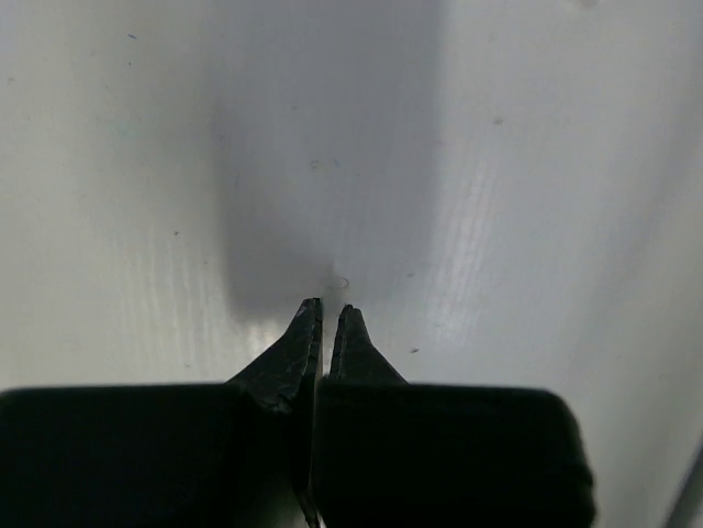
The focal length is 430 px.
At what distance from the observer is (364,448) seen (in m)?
0.033

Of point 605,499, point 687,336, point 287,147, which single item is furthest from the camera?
point 687,336

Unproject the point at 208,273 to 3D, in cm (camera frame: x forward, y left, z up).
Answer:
(14.8, 4.9, -0.2)

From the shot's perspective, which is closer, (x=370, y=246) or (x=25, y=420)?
(x=25, y=420)

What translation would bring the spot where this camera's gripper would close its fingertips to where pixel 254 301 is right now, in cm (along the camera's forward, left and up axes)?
(0.4, 2.9, 0.5)

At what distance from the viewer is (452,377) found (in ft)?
0.577

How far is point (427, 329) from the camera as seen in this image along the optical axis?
6.55 inches

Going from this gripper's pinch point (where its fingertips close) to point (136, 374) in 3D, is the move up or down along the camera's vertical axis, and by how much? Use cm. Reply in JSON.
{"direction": "down", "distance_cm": 2.3}

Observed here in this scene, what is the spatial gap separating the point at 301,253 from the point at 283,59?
6.1 centimetres

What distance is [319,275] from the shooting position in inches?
6.04

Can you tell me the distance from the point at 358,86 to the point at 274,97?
0.026 m

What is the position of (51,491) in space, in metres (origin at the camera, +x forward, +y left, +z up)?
(0.029, 0.020, -0.015)

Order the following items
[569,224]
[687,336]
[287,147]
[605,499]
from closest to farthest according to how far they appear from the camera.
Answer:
[605,499], [287,147], [569,224], [687,336]

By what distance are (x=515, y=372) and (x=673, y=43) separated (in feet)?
0.421

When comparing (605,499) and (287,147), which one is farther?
(287,147)

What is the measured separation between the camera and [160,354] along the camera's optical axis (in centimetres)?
15.7

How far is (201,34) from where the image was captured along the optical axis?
4.84 inches

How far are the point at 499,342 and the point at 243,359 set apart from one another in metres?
0.100

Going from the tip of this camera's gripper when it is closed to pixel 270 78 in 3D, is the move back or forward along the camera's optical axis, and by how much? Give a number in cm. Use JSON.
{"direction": "back", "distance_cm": 2.0}

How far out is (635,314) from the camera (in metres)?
0.175

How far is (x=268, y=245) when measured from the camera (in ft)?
0.483

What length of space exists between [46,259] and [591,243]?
19.2 centimetres

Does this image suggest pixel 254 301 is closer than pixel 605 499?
No

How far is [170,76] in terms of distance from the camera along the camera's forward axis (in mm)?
126

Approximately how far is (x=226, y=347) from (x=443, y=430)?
139 millimetres

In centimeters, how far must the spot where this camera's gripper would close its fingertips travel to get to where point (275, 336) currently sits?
2.6

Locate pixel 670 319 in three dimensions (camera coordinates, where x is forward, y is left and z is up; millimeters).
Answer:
(179, -134, -22)
